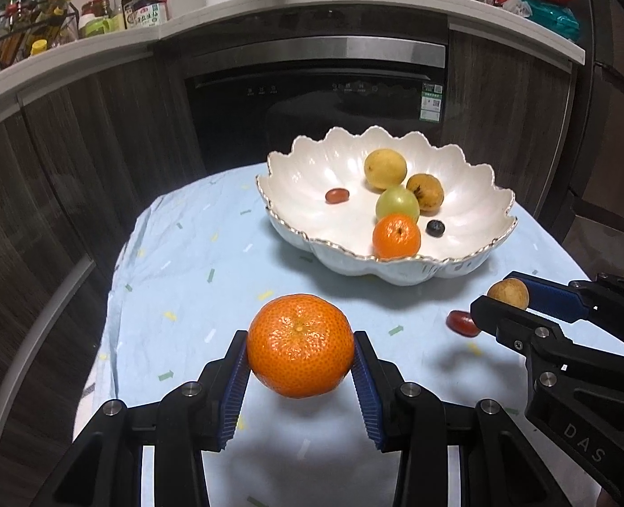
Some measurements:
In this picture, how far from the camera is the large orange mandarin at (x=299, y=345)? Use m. 0.094m
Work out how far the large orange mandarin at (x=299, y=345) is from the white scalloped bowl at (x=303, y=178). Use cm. 27.7cm
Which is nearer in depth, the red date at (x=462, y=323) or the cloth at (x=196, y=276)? the red date
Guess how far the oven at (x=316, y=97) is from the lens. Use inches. 20.4in
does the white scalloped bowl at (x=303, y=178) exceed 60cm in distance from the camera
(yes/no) no
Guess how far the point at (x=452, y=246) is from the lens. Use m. 0.269m
